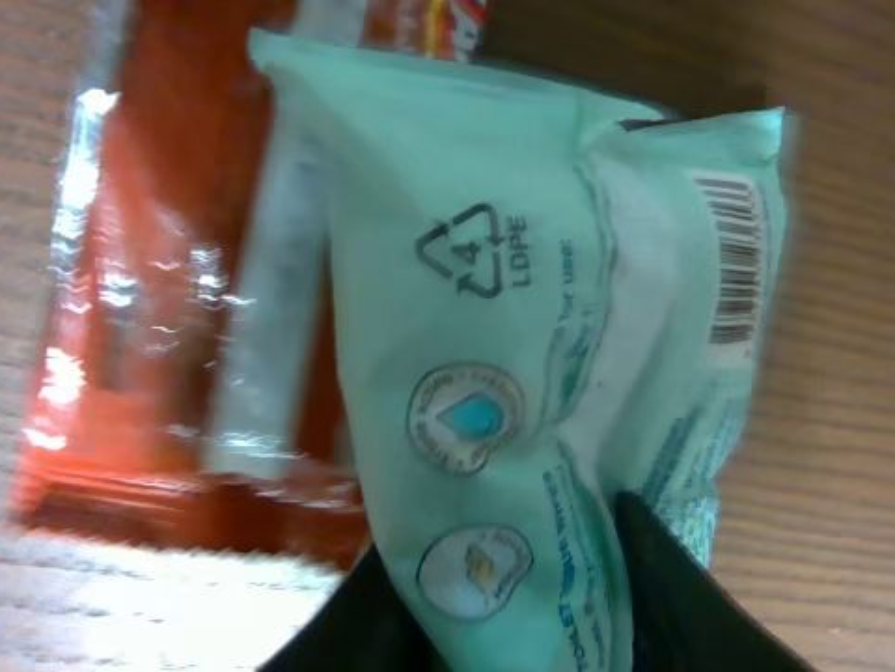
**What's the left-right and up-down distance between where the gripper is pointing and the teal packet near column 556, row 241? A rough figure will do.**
Right: 6 mm, up: 51 mm

